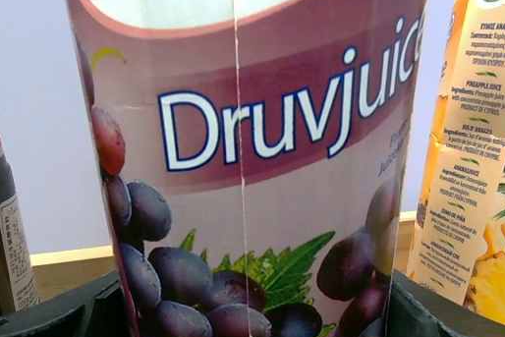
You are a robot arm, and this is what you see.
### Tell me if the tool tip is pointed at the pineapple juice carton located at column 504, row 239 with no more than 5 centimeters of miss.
No.

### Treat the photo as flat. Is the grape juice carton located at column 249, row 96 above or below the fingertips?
Above.

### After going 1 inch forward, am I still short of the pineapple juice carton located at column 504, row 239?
No.

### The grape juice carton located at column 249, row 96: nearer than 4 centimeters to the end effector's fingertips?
No.

